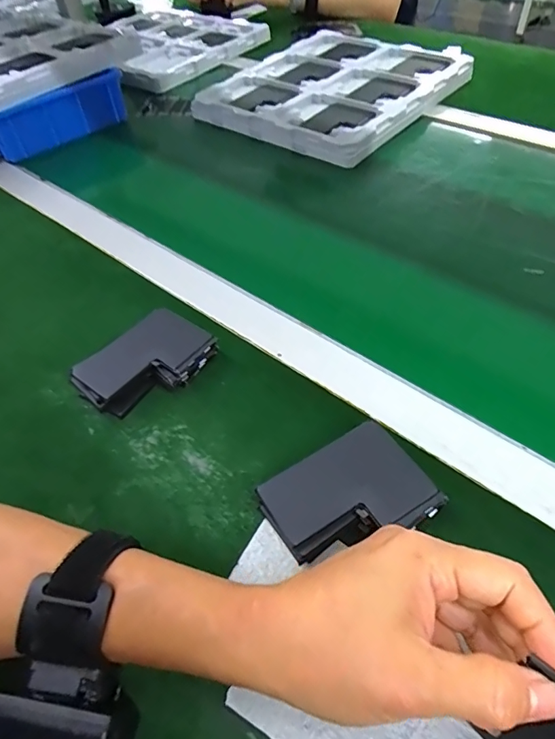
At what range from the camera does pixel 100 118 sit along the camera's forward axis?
65.4cm

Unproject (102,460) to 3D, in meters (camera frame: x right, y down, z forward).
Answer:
(-0.120, 0.062, 0.319)

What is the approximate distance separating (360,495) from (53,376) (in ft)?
0.836

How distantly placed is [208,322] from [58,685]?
26.9 centimetres

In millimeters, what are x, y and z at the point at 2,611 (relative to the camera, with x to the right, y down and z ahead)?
(-123, 108, 209)

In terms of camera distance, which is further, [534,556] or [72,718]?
[534,556]

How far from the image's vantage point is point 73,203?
1.646 ft

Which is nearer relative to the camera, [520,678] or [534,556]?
[520,678]

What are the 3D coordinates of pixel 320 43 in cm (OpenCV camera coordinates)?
(6.7, -51.5, 73.2)

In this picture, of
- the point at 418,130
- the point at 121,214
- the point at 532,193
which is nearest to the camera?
the point at 532,193

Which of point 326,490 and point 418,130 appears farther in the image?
point 418,130

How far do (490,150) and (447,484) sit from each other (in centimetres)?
44.3

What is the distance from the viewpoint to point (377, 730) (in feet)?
0.725

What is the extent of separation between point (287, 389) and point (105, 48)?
1.920ft

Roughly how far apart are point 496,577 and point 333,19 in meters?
0.993

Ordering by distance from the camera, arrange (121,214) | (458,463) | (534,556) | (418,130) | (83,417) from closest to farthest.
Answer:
(534,556), (458,463), (83,417), (418,130), (121,214)

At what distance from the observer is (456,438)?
0.320 m

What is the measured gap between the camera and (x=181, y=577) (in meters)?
0.206

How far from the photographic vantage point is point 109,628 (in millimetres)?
195

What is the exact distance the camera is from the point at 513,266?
45.4cm

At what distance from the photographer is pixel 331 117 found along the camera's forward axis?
59.8cm

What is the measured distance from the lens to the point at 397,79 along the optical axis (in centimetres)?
64.8

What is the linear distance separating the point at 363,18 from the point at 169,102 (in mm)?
438
